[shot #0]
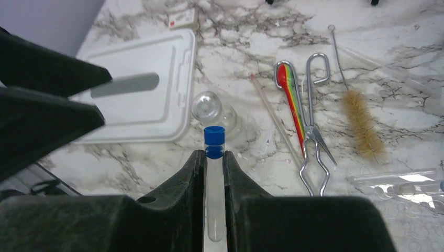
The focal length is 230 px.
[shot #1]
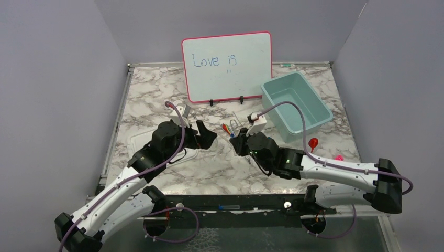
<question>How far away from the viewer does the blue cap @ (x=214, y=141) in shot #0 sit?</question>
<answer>5.4 inches</answer>
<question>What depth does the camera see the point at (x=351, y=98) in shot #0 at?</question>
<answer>11.1 inches</answer>
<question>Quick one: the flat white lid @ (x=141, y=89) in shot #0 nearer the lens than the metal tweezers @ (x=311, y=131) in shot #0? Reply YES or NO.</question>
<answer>NO</answer>
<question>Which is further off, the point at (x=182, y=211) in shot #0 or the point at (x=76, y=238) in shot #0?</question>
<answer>the point at (x=182, y=211) in shot #0</answer>
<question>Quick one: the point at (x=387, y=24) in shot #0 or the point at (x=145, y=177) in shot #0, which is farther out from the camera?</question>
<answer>the point at (x=145, y=177) in shot #0</answer>
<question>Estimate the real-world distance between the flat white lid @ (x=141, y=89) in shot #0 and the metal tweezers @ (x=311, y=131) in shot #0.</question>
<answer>12.0 inches</answer>
